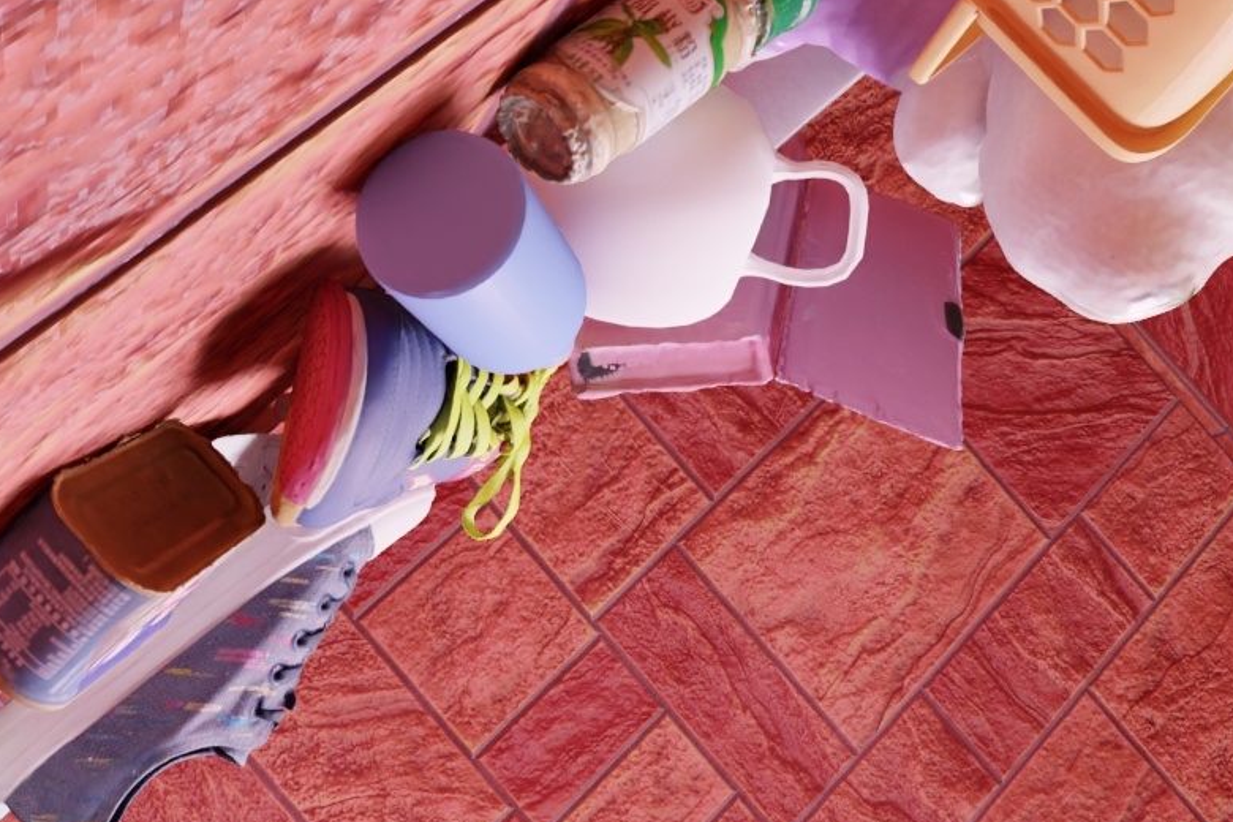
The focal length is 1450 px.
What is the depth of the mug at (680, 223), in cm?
49.6
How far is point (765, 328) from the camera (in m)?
0.67
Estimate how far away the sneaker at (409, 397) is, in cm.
53.2
